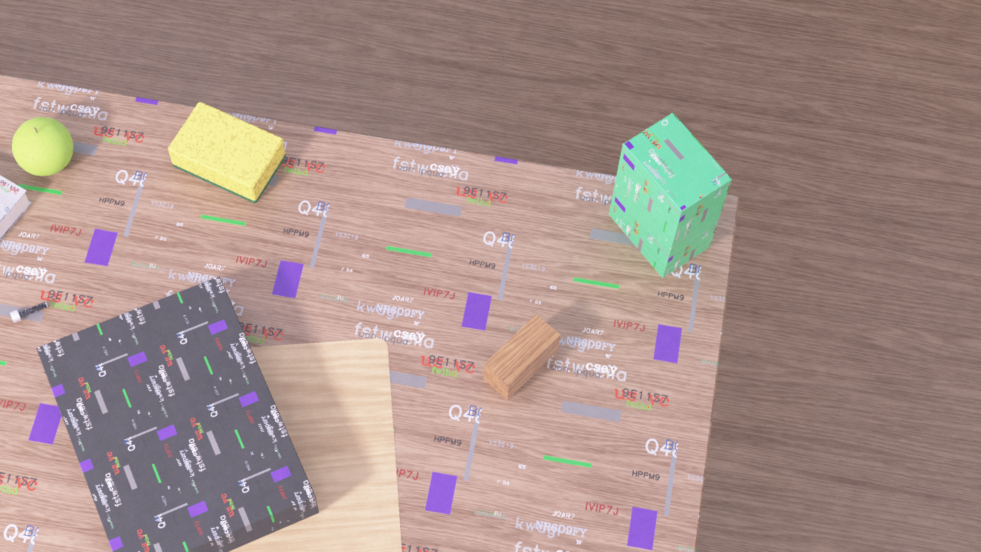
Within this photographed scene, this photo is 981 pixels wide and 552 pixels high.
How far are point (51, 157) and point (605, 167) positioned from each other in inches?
46.43

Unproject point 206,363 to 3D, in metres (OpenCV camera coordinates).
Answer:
(-0.287, 0.089, 1.666)

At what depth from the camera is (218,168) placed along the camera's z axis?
5.847 feet

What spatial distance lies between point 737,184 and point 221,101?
0.878 metres

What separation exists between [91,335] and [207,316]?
0.387 ft

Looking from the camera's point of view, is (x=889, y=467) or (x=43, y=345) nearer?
(x=43, y=345)

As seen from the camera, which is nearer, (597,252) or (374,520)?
(374,520)

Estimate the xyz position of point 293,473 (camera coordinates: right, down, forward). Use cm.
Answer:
(-19.3, 19.4, 161.8)

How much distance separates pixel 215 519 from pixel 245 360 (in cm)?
16.8

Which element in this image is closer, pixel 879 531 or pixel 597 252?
pixel 597 252

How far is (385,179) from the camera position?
1827mm

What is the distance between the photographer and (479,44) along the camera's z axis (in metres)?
2.847

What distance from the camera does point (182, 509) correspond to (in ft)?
5.245

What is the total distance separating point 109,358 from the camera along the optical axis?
166.5 centimetres

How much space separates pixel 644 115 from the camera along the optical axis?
279.4cm

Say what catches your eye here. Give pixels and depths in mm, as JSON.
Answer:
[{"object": "sponge", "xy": [227, 152], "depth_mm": 1791}, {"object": "bolt", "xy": [23, 313], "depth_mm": 1734}]

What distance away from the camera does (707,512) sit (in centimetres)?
249.2

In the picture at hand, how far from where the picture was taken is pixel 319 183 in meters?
1.822
